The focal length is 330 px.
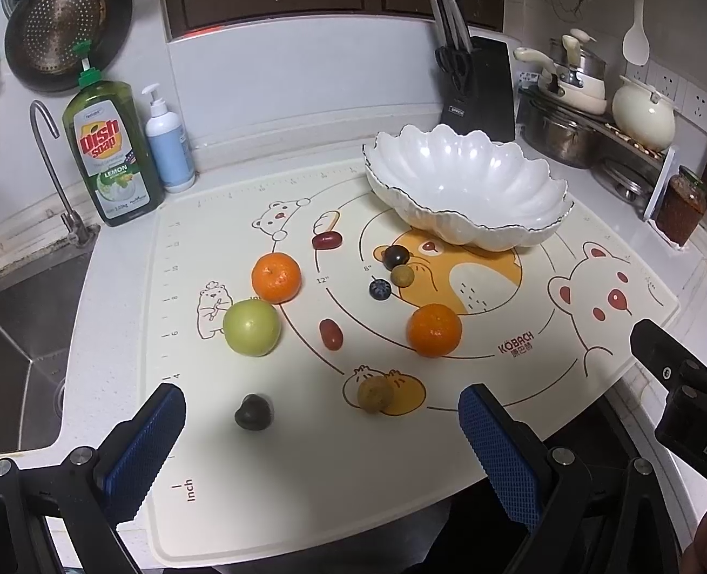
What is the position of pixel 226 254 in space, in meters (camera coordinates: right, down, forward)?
(-0.150, -0.040, 0.373)

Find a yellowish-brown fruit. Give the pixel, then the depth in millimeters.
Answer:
(375, 394), 236 millimeters

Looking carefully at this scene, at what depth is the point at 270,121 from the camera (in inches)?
21.20

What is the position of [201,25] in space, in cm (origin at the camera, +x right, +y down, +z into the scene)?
(-25.3, -46.7, 40.5)

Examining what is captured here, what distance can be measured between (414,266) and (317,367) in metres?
0.160

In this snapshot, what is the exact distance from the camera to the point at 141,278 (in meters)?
0.343

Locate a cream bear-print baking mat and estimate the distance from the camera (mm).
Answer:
(380, 443), 227 mm

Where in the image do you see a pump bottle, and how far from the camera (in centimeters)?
(169, 141), 41.7 centimeters

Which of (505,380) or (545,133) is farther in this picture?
(545,133)

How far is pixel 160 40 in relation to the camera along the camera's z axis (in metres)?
0.349

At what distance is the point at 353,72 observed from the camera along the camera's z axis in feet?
1.746

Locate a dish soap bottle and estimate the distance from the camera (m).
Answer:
(113, 152), 0.349 m

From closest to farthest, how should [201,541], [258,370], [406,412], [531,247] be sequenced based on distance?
[201,541] → [406,412] → [258,370] → [531,247]

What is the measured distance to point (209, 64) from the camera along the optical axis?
419mm

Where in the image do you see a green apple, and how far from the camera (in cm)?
[251,327], 25.1 cm

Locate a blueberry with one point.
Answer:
(380, 289)

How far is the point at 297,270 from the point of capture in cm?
31.0

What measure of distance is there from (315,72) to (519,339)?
536mm

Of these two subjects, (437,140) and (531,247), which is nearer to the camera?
(531,247)

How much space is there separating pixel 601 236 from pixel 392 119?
1.501ft

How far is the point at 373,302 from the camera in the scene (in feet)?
1.060

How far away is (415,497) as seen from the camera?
198 mm

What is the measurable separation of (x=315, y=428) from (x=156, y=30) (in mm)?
588
